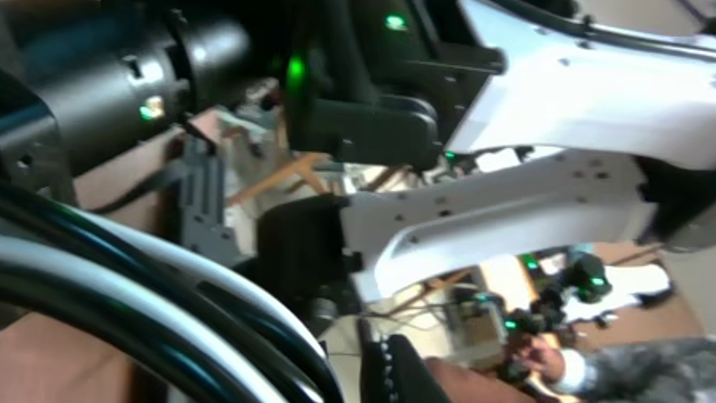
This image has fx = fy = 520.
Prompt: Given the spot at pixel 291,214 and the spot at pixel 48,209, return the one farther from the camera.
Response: the spot at pixel 291,214

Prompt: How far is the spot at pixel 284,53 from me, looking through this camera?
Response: ~7.6 inches

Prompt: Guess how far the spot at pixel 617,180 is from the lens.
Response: ~13.1 inches

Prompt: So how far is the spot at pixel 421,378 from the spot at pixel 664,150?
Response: ~10.4 inches

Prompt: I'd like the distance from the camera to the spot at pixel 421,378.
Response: ~3.0 inches

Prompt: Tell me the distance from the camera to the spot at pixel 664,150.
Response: ~11.1 inches

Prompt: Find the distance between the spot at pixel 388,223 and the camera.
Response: ~13.3 inches

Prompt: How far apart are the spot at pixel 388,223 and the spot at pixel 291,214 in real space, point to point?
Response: ~2.6 inches

